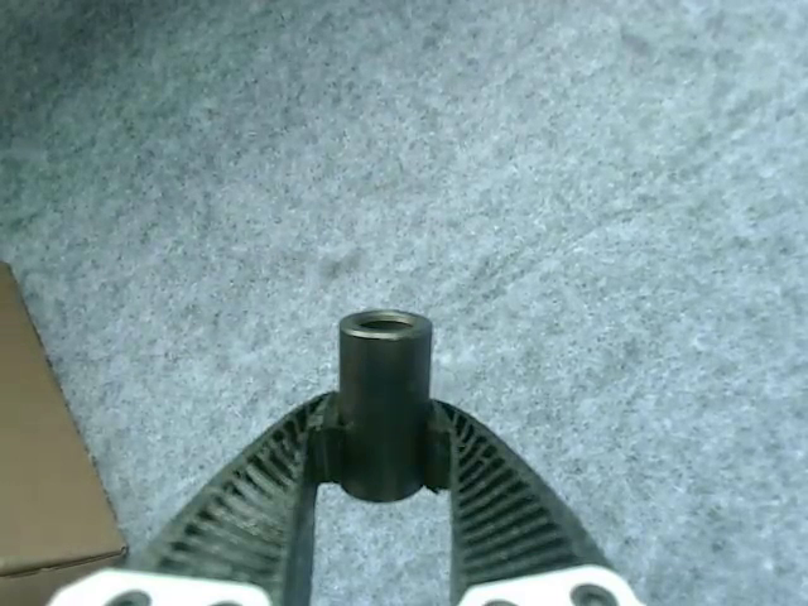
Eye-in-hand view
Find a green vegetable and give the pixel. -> Not in the image
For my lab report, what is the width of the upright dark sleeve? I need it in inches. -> Approx. 0.7 inches
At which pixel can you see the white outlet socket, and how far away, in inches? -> Not visible
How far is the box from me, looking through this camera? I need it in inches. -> Approx. 7.6 inches
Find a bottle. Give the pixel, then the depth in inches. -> Not in this picture
